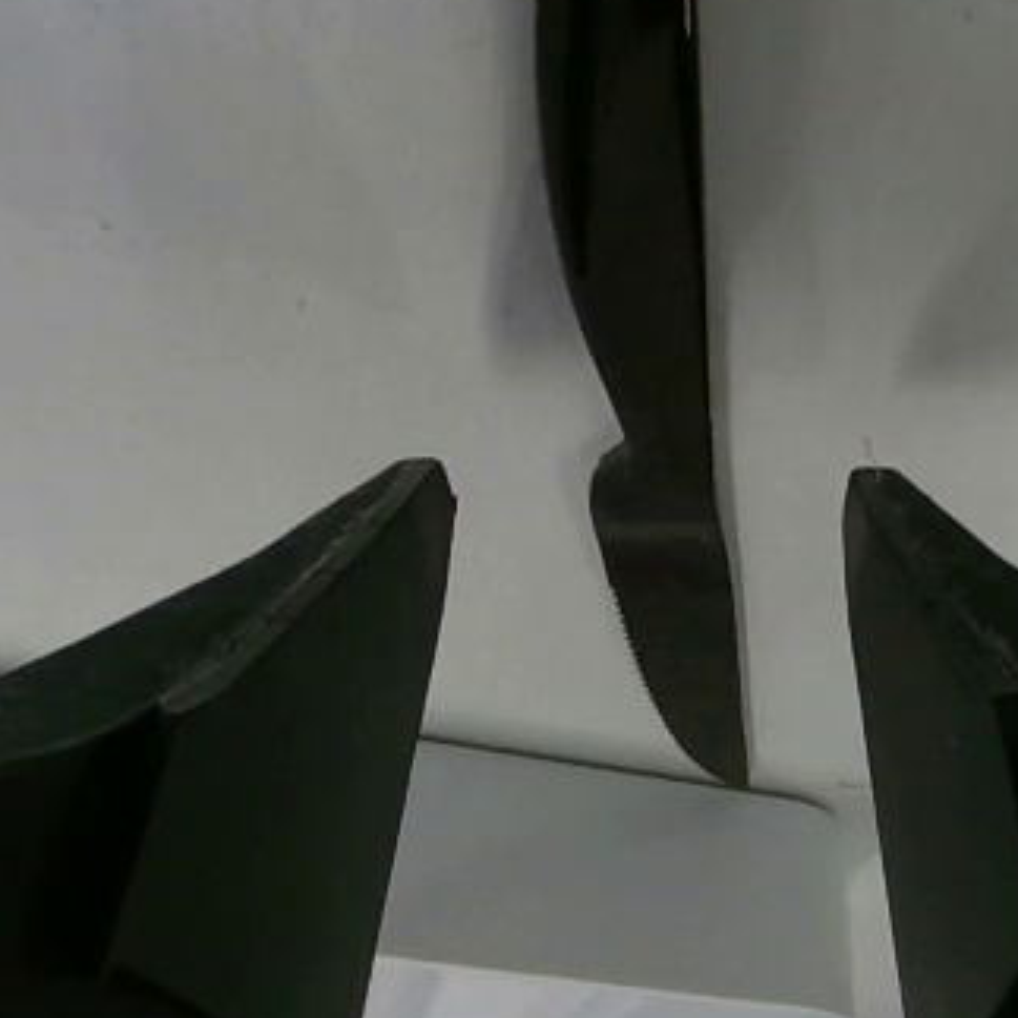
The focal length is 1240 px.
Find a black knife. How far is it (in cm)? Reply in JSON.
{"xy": [619, 33], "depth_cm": 11.8}
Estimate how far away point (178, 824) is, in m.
0.07
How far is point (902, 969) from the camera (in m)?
0.12
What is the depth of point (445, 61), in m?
0.12
